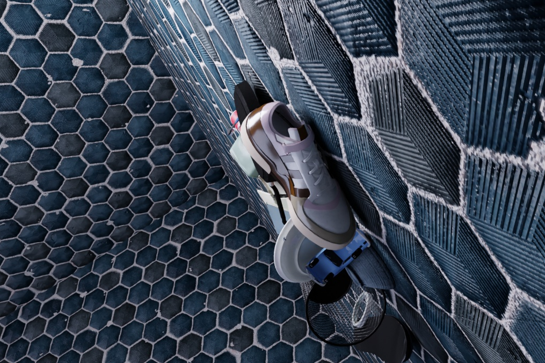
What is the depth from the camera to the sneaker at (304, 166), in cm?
85.5
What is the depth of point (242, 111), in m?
1.08
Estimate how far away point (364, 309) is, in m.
1.27
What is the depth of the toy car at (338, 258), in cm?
97.1
